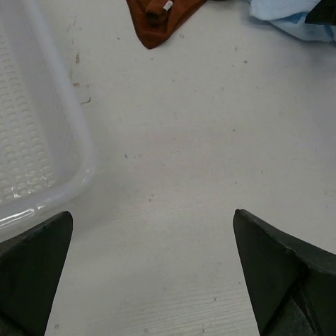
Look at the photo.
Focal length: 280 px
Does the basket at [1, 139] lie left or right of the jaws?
Left

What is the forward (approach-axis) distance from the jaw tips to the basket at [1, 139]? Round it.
6in

